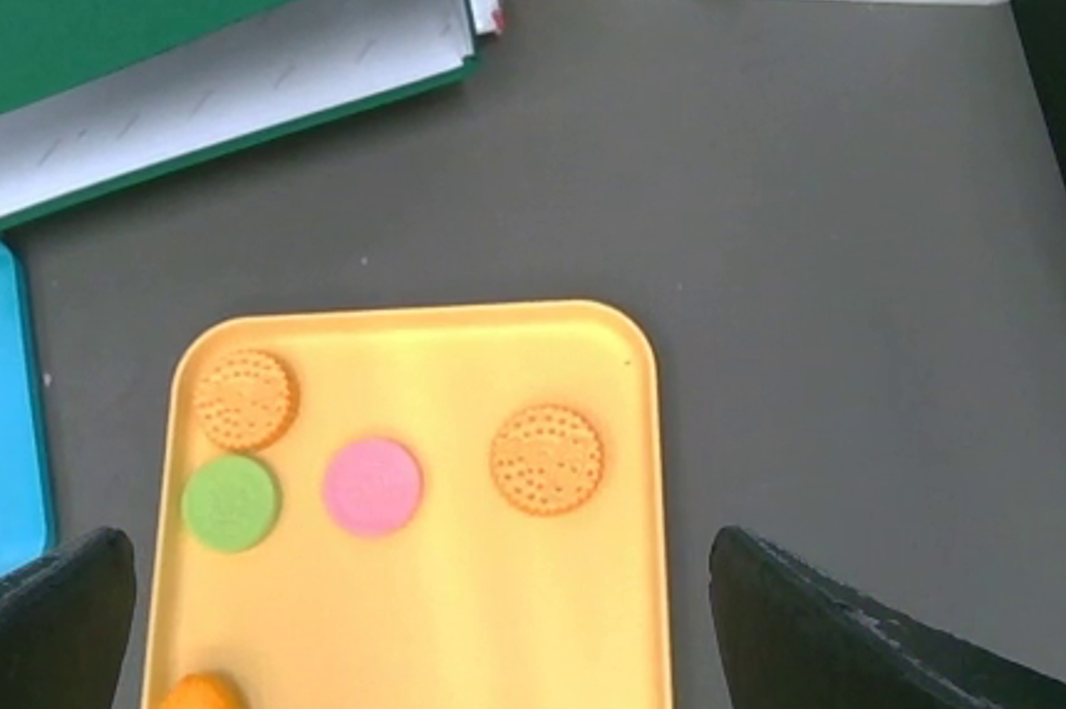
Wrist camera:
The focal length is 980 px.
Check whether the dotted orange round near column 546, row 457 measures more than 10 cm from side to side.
no
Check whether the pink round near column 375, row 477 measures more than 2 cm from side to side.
yes
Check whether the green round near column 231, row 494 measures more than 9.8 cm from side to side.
no
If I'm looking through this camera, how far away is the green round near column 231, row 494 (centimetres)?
43.8
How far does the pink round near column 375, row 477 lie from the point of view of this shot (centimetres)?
43.2
